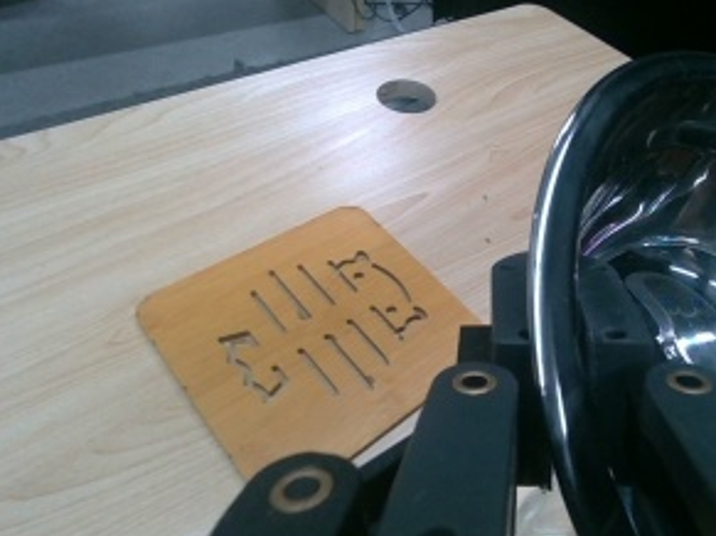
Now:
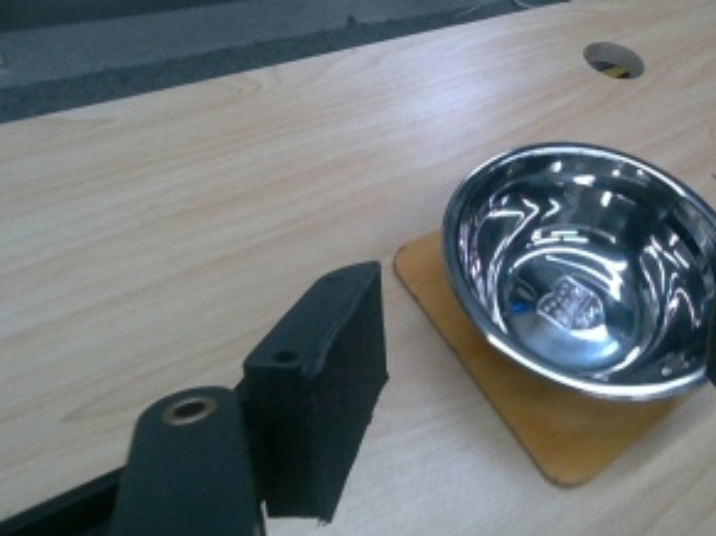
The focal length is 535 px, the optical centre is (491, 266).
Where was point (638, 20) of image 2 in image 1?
[439, 56]
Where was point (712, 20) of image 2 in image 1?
[513, 50]
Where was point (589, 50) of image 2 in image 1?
[385, 88]
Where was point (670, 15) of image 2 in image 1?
[473, 49]
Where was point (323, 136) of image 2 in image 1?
[86, 195]
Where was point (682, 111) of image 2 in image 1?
[466, 139]
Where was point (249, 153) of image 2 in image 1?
[0, 218]
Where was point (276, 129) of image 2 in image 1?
[36, 191]
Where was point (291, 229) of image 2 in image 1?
[33, 290]
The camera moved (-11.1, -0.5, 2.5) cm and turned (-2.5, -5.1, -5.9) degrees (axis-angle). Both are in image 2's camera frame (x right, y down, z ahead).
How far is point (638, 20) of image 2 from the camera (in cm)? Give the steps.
Same point in image 1: (439, 56)
Lens distortion: small
With the camera's turn undone = (439, 56) rotated by (2.5, 5.1, 5.9) degrees = (510, 27)
Shift in x = 510 - 638 = -128 px
Pixels from centre = 510 - 491 = 19 px
Depth = (focal length × move right - pixels from centre × move ahead) / shift = (535 × (-11.1) - 19 × 2.5) / (-128) = (-5938.5 - 47.5) / (-128) = -5986 / (-128) = 46.8 cm
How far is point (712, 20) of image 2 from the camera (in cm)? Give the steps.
Same point in image 1: (513, 50)
Lens distortion: small
With the camera's turn undone = (513, 50) rotated by (2.5, 5.1, 5.9) degrees = (586, 26)
Shift in x = 586 - 712 = -126 px
Pixels from centre = 586 - 491 = 95 px
Depth = (focal length × move right - pixels from centre × move ahead) / shift = (535 × (-11.1) - 95 × 2.5) / (-126) = (-5938.5 - 237.5) / (-126) = -6176 / (-126) = 49.0 cm
